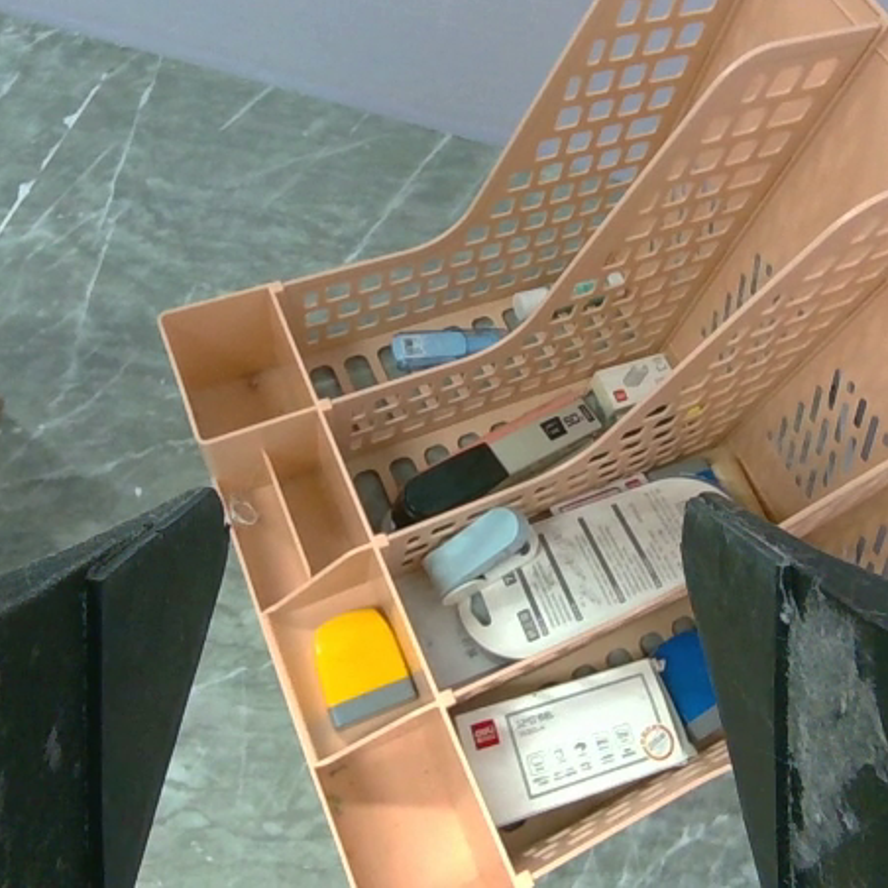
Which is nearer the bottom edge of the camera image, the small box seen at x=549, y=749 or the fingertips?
The small box seen at x=549, y=749

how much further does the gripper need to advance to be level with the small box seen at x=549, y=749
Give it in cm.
3.4 cm

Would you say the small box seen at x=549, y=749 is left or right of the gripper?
Right

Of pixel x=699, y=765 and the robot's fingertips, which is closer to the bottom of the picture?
Pixel x=699, y=765

